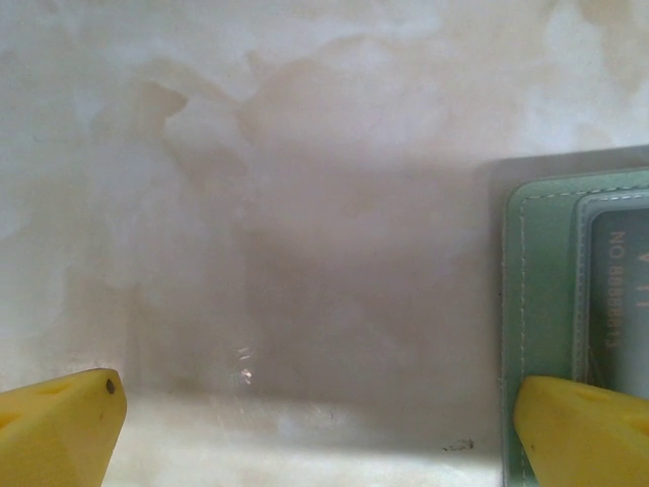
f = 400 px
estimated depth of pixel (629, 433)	0.065 m
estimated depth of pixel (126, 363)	0.103 m
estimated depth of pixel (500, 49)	0.084 m
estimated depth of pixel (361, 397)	0.099 m
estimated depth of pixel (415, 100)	0.087 m
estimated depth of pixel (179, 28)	0.088 m
